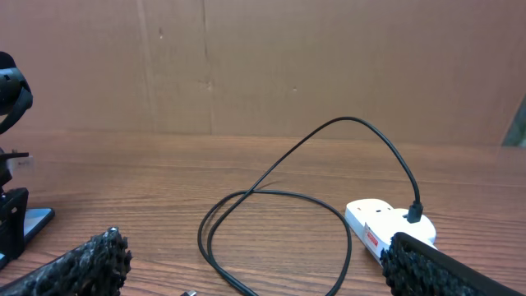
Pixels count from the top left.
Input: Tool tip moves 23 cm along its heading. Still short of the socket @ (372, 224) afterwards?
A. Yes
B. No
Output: B.
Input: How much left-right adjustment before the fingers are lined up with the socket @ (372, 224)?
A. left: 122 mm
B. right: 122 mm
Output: B.
